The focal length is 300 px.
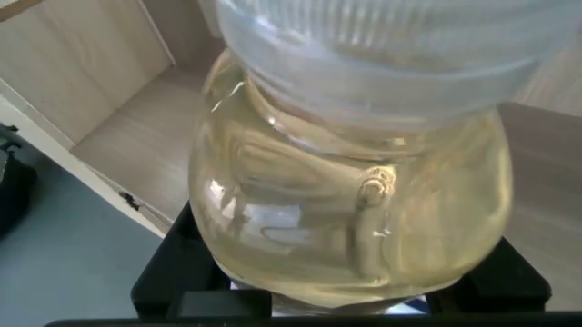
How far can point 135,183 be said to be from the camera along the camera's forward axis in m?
0.571

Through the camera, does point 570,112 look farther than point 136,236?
No

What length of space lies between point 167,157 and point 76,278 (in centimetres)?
99.9

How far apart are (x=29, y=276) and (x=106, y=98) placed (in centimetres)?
107.8

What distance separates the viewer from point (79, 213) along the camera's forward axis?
142.0 centimetres

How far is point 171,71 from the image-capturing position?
779 millimetres

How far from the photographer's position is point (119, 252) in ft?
4.122

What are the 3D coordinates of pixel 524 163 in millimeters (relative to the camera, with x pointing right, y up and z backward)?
(402, -2, -502)

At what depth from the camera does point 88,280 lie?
1.196 metres

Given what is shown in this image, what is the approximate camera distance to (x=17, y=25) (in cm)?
52.7

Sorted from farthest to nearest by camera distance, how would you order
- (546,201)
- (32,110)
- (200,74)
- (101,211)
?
(101,211), (200,74), (32,110), (546,201)

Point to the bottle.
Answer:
(355, 209)

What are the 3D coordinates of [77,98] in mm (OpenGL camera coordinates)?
(-458, 137, -636)

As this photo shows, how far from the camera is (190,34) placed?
0.774 m

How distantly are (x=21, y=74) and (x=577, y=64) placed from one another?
3.033 feet

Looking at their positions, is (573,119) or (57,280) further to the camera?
(57,280)

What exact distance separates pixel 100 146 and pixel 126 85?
16.2 cm

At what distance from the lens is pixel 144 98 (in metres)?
0.744
